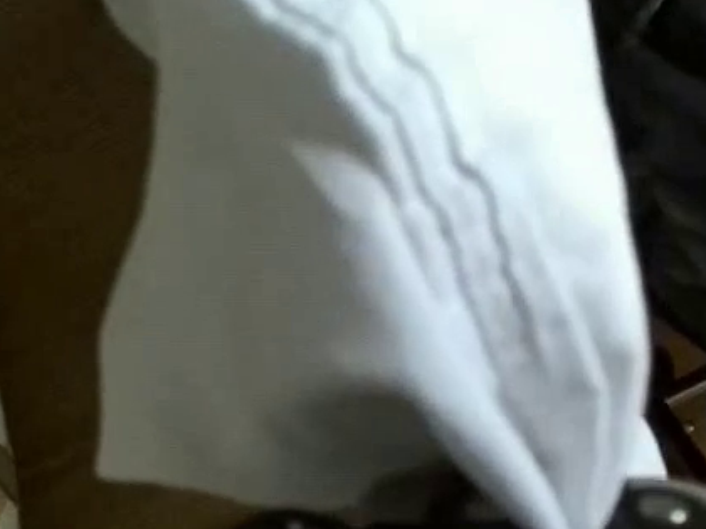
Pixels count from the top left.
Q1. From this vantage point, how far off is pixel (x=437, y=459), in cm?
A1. 13.3 cm.

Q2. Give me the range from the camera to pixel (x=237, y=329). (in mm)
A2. 136 mm.

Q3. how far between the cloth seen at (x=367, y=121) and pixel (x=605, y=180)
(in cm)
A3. 2.9 cm.

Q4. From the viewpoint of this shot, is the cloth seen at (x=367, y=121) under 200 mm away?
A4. Yes.

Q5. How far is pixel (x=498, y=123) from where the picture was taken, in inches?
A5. 5.1 in.

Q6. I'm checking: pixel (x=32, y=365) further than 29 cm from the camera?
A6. Yes.

